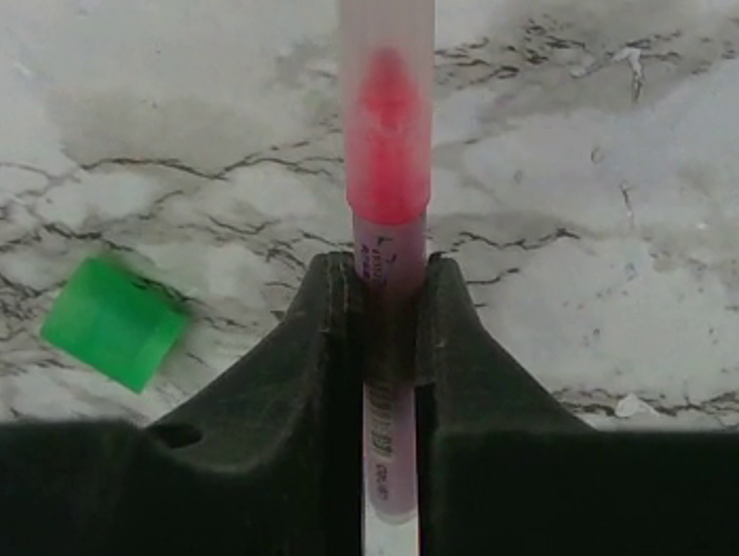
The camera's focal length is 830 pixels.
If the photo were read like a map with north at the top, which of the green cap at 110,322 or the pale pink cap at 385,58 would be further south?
the green cap
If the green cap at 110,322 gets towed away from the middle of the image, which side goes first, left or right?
left
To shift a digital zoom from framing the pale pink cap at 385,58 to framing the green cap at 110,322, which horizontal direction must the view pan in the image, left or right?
left
